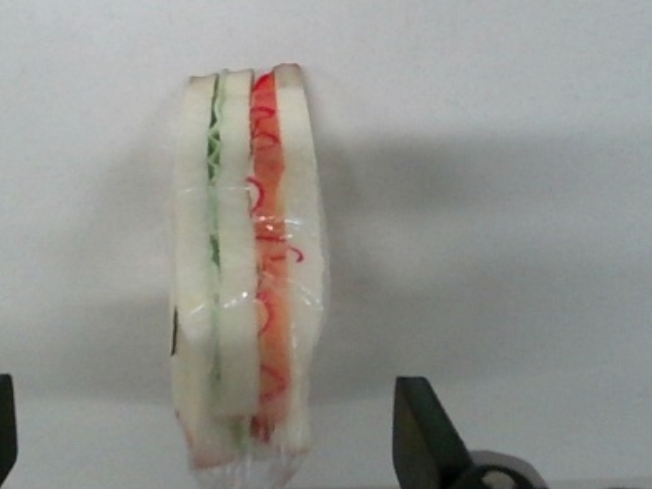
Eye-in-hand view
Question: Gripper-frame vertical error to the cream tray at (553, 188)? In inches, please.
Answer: 1.1 inches up

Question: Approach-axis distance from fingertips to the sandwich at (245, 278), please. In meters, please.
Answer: About 0.029 meters

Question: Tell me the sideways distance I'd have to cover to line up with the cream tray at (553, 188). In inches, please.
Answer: 5.5 inches right

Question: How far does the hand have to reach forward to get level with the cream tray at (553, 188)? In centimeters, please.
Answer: About 11.6 centimeters

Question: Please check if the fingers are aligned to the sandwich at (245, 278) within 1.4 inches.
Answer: Yes

